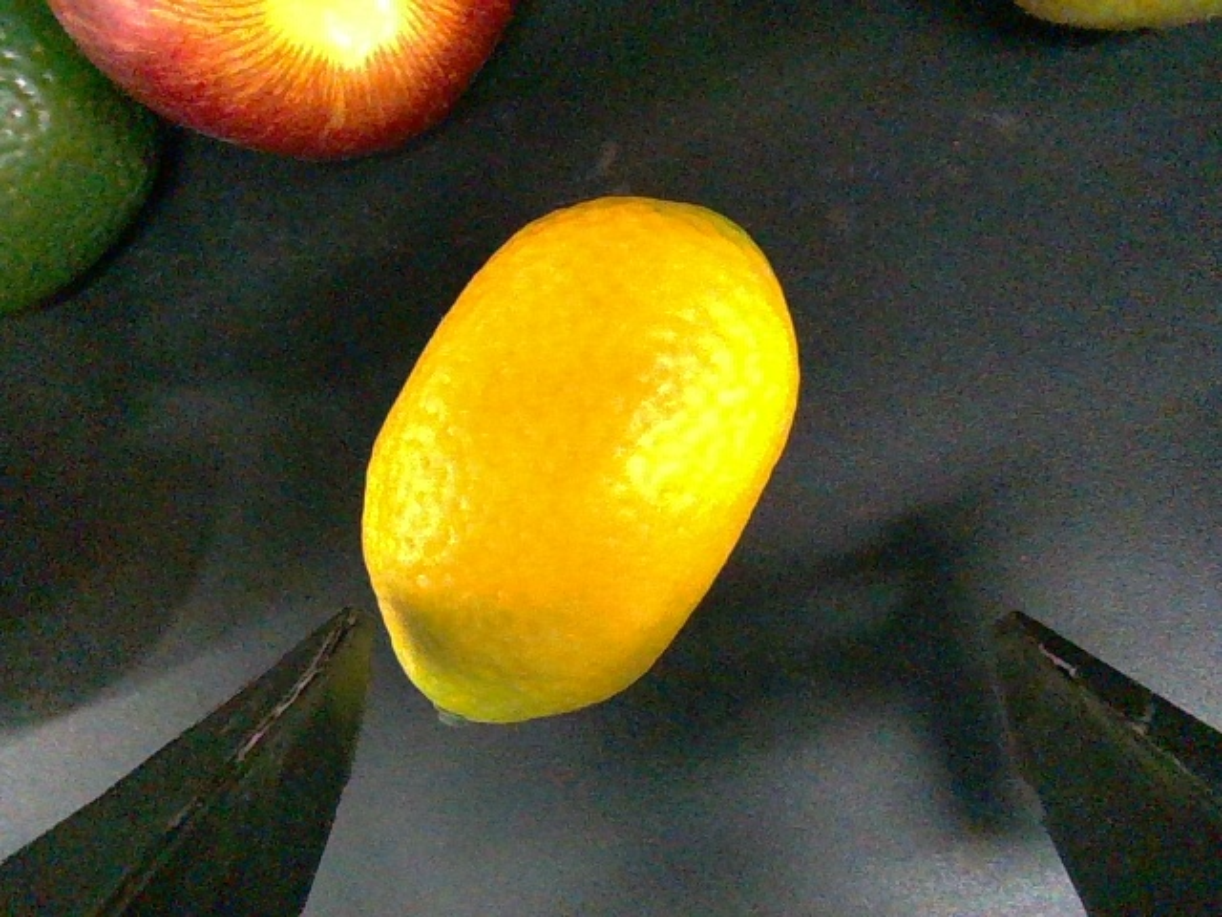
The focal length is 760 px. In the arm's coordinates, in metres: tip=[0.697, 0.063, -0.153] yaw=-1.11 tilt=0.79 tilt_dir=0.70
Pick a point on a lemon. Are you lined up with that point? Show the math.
Lemon: pixel (583, 461)
Going straight down, the gripper lands at: (671, 638)
Offset right in the picture ≈ -0.008 m
Offset up in the picture ≈ 0.020 m
Picture right, in the arm's axes = (cos(yaw), sin(yaw)) = (cos(-1.11), sin(-1.11)) = (0.445, -0.896)
Picture up, in the arm's axes = (-sin(yaw), cos(yaw)) = (0.896, 0.445)
Move = offset right · picture right + offset up · picture up = -0.008 · (0.445, -0.896) + 0.020 · (0.896, 0.445) = (0.014, 0.016) m
Target = tip + move = (0.697, 0.063) + (0.014, 0.016) = (0.711, 0.079) m
Distance to move = √(0.014² + 0.016²) = 0.021 m
Lined up (within 0.02 m)? 0.021 ≥ 0.02, so no
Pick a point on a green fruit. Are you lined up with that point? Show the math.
Green fruit: pixel (58, 172)
Going straight down, the gripper lands at: (671, 638)
Offset right in the picture ≈ -0.101 m
Offset up in the picture ≈ 0.074 m
Picture right, in the arm's axes = (cos(yaw), sin(yaw)) = (cos(-1.11), sin(-1.11)) = (0.445, -0.896)
Picture up, in the arm's axes = (-sin(yaw), cos(yaw)) = (0.896, 0.445)
Move = offset right · picture right + offset up · picture up = -0.101 · (0.445, -0.896) + 0.074 · (0.896, 0.445) = (0.021, 0.123) m
Target = tip + move = (0.697, 0.063) + (0.021, 0.123) = (0.718, 0.186) m
Distance to move = √(0.021² + 0.123²) = 0.125 m
Lined up (within 0.02 m)? 0.125 ≥ 0.02, so no
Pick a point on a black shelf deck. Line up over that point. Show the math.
Black shelf deck: pixel (917, 287)
Going straight down, the gripper lands at: (671, 638)
Offset right in the picture ≈ 0.040 m
Offset up in the picture ≈ 0.060 m
Picture right, in the arm's axes = (cos(yaw), sin(yaw)) = (cos(-1.11), sin(-1.11)) = (0.445, -0.896)
Picture up, in the arm's axes = (-sin(yaw), cos(yaw)) = (0.896, 0.445)
Move = offset right · picture right + offset up · picture up = 0.040 · (0.445, -0.896) + 0.060 · (0.896, 0.445) = (0.072, -0.009) m
Target = tip + move = (0.697, 0.063) + (0.072, -0.009) = (0.769, 0.054) m
Distance to move = √(0.072² + (-0.009)²) = 0.073 m
Lined up to begin with (within 0.02 m)? 0.073 ≥ 0.02, so no
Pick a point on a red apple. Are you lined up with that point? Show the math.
Red apple: pixel (289, 65)
Going straight down, the gripper lands at: (671, 638)
Offset right in the picture ≈ -0.051 m
Offset up in the picture ≈ 0.078 m
Picture right, in the arm's axes = (cos(yaw), sin(yaw)) = (cos(-1.11), sin(-1.11)) = (0.445, -0.896)
Picture up, in the arm's axes = (-sin(yaw), cos(yaw)) = (0.896, 0.445)
Move = offset right · picture right + offset up · picture up = -0.051 · (0.445, -0.896) + 0.078 · (0.896, 0.445) = (0.047, 0.080) m
Target = tip + move = (0.697, 0.063) + (0.047, 0.080) = (0.744, 0.143) m
Distance to move = √(0.047² + 0.080²) = 0.093 m
Lined up (within 0.02 m)? 0.093 ≥ 0.02, so no
